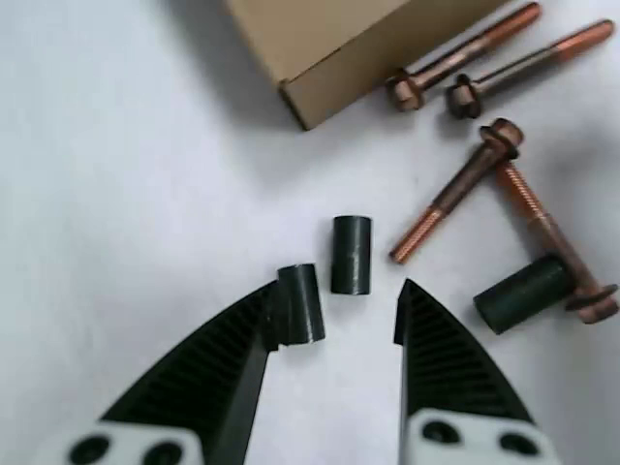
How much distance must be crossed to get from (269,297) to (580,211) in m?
0.142

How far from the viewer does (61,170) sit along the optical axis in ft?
0.763

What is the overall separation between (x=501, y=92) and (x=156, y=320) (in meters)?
0.190

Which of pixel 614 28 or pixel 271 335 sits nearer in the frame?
pixel 271 335

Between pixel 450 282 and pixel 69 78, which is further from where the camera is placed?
pixel 69 78

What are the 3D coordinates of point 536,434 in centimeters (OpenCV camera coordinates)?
(4.0, 3.5, 7.5)

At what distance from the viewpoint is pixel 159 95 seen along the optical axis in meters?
0.226

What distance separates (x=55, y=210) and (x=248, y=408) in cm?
18.3

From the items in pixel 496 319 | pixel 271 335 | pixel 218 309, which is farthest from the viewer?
pixel 218 309

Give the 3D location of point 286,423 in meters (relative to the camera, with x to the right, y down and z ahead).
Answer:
(-0.007, 0.088, 0.198)

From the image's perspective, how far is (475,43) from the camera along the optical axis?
0.185 metres

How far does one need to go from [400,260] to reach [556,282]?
0.193 feet

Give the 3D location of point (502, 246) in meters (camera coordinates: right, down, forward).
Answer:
(0.085, 0.008, 0.187)

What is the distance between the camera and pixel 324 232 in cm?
20.2

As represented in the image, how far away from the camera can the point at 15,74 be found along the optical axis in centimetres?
24.4

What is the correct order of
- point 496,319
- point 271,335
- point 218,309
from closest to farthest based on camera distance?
1. point 271,335
2. point 496,319
3. point 218,309

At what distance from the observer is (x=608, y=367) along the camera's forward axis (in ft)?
0.581

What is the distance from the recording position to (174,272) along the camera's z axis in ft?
0.704

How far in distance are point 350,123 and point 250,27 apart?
0.063 m

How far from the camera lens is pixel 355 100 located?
0.204 metres

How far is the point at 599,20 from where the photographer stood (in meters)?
0.189

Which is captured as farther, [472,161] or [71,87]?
[71,87]
